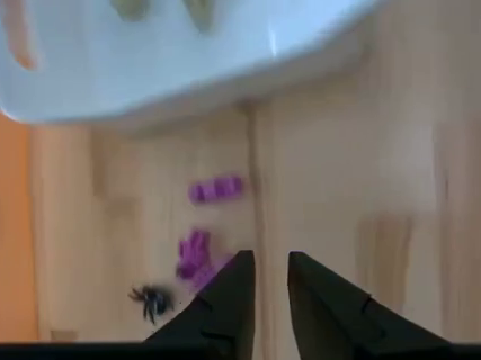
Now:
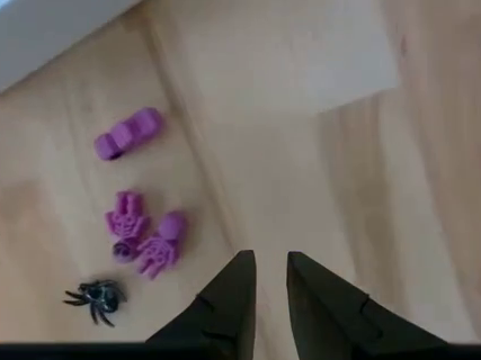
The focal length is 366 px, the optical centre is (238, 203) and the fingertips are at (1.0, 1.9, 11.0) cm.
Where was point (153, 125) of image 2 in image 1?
[233, 189]
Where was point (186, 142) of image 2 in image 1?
[254, 207]
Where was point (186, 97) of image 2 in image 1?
[264, 173]
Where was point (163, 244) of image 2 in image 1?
[211, 273]
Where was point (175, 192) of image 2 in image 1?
[233, 240]
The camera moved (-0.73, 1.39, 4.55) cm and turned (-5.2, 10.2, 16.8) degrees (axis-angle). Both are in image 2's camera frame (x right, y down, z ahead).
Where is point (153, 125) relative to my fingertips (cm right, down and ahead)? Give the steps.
Match in image 1: (233, 189)
Lens distortion: small
With the camera's turn undone = (233, 189) rotated by (5.2, -10.2, -16.8) degrees = (159, 167)
Parallax in y = 167 − 125 = 42 px
Pixels from centre = 167 − 203 = -36 px
Depth = (focal length × move down − pixels from centre × move ahead) / parallax = (366 × 1.39 − (-36) × 4.55) / 42 = (508.74 − (-163.8)) / 42 = 672.54 / 42 = 16.0 cm
Right of the camera = (x − centre x) × depth / focal length = (153 − 238) × 16.0 / 366 = -3.7 cm
Down from the camera = (y − centre y) × depth / focal length = (125 − 203) × 16.0 / 366 = -3.4 cm
Offset = (right, down, depth) − fingertips = (-3.7, -3.4, 16.0) − (1.0, 1.9, 11.0) = (-4.7, -5.3, 5.0) cm
Between the fingers? no
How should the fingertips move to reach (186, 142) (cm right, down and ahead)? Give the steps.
Match in image 1: (254, 207)
Lens distortion: small
With the camera's turn undone = (254, 207) rotated by (5.2, -10.2, -16.8) degrees = (185, 179)
Parallax in y = 179 − 142 = 37 px
Pixels from centre = 179 − 203 = -24 px
Depth = (focal length × move down − pixels from centre × move ahead) / parallax = (366 × 1.39 − (-24) × 4.55) / 37 = (508.74 − (-109.2)) / 37 = 617.94 / 37 = 16.7 cm
Right of the camera = (x − centre x) × depth / focal length = (186 − 238) × 16.7 / 366 = -2.4 cm
Down from the camera = (y − centre y) × depth / focal length = (142 − 203) × 16.7 / 366 = -2.8 cm
Offset = (right, down, depth) − fingertips = (-2.4, -2.8, 16.7) − (1.0, 1.9, 11.0) = (-3.4, -4.7, 5.7) cm
Between the fingers? no
